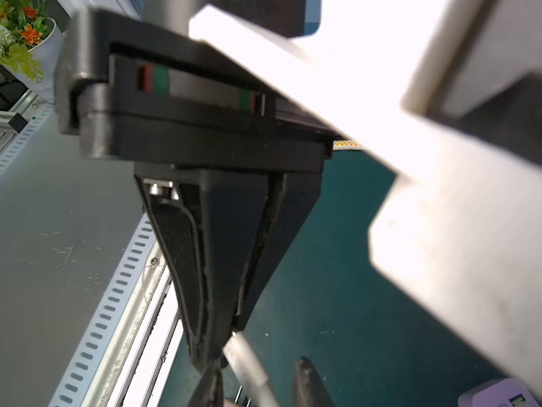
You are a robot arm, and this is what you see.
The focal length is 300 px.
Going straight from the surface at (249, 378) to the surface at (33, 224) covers 0.55 m.
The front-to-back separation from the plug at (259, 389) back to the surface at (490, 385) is 0.17 m.
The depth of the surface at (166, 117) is 0.06 m.
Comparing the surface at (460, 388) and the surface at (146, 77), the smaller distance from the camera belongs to the surface at (146, 77).
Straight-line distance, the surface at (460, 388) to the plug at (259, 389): 0.29 m.
